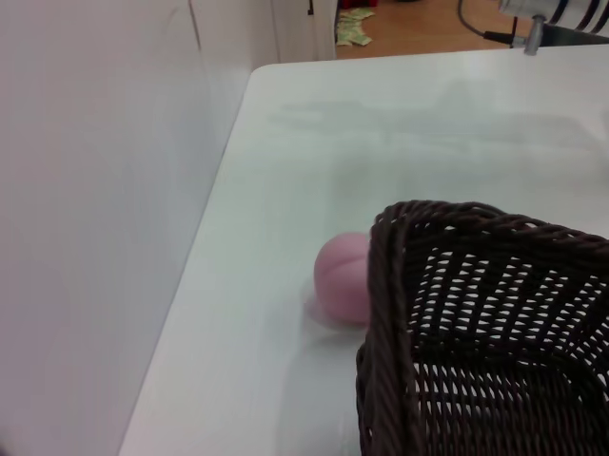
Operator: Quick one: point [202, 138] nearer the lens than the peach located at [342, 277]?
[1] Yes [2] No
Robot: 2
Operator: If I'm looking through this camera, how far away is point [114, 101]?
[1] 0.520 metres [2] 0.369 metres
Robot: 2
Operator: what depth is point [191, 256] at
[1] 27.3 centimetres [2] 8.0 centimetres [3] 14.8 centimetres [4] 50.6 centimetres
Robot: 4
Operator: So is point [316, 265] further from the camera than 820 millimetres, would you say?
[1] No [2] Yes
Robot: 1
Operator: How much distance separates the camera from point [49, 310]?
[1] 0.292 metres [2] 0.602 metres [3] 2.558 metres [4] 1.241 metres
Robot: 1
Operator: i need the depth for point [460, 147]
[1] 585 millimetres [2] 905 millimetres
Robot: 1
